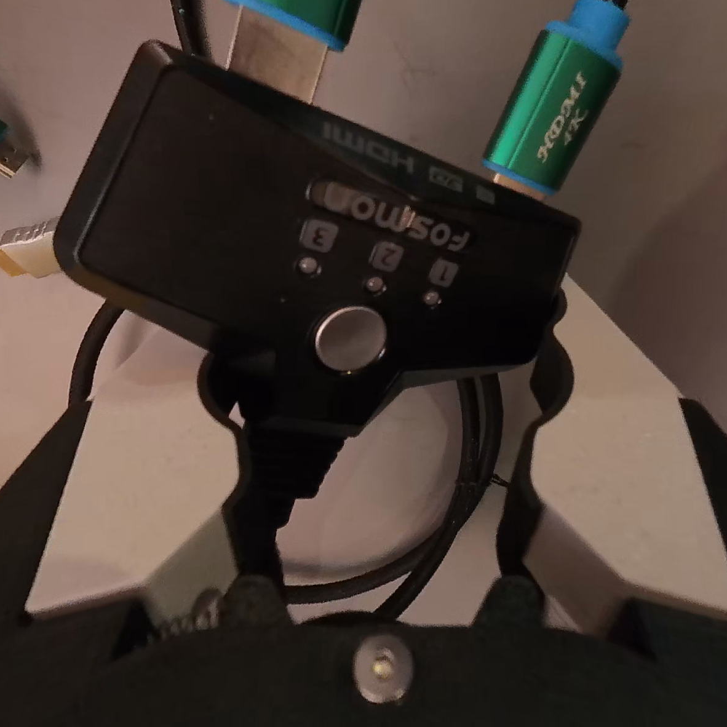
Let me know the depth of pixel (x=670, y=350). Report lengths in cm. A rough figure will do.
Pixel (x=670, y=350) appears at a camera distance of 21 centimetres.
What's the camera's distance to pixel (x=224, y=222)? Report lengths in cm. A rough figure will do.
Pixel (x=224, y=222) sits 8 centimetres from the camera.
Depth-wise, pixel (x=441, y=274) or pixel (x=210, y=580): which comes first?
Comparing pixel (x=441, y=274) and pixel (x=210, y=580), the smaller distance from the camera belongs to pixel (x=210, y=580).
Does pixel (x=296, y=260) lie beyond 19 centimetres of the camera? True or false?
false
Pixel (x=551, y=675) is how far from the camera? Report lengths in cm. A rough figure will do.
Pixel (x=551, y=675) appears at a camera distance of 5 centimetres.
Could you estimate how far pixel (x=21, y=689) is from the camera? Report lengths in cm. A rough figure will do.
The camera sees pixel (x=21, y=689) at a depth of 6 centimetres.
